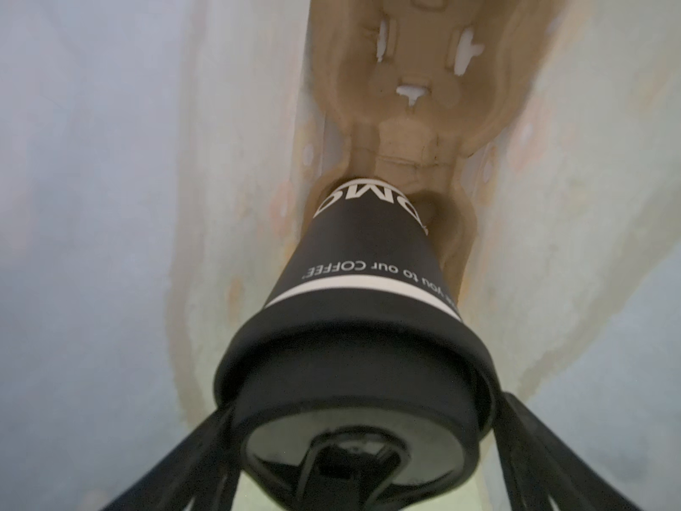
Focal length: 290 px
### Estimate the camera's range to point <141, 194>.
22.7 cm

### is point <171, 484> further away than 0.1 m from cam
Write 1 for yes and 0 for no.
0

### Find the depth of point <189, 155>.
21.6 cm

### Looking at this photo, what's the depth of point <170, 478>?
7.3 cm

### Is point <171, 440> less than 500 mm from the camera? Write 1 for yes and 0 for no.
1

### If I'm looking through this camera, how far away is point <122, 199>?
22.9 cm

